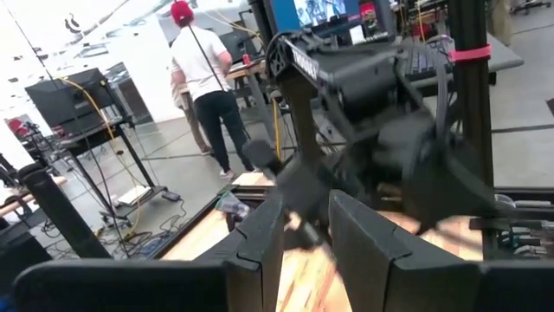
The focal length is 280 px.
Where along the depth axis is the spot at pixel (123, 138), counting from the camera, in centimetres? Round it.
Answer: About 286 cm
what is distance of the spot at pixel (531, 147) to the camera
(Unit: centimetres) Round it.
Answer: About 186 cm
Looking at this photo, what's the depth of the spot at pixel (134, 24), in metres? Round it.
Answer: About 5.18 m
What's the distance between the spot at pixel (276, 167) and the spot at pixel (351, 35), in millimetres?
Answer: About 1158 mm
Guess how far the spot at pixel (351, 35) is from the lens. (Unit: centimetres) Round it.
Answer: About 126 cm
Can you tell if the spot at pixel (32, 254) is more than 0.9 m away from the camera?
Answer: Yes
